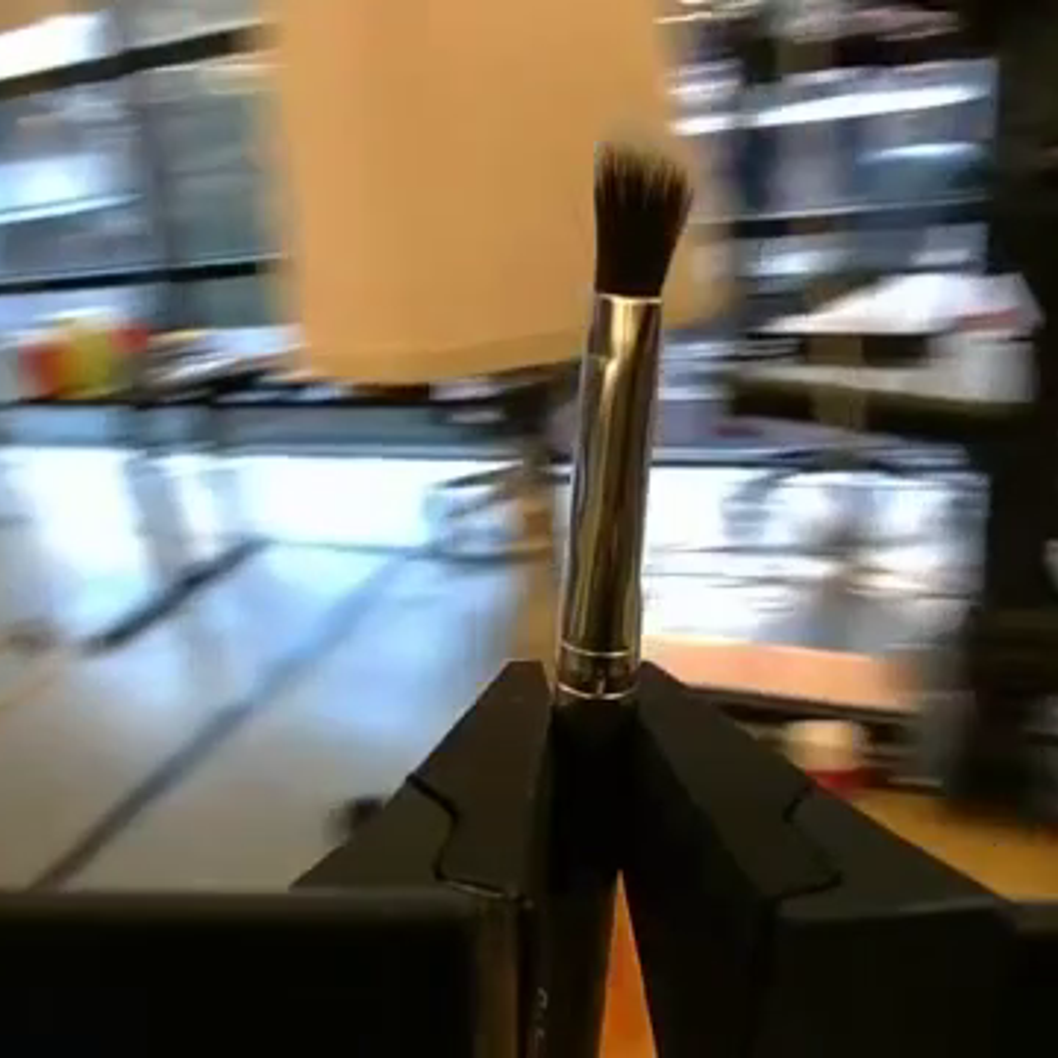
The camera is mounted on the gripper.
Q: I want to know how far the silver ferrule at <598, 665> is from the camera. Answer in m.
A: Somewhere near 0.088 m.
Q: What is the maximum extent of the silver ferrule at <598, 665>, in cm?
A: About 3.6 cm, I think.
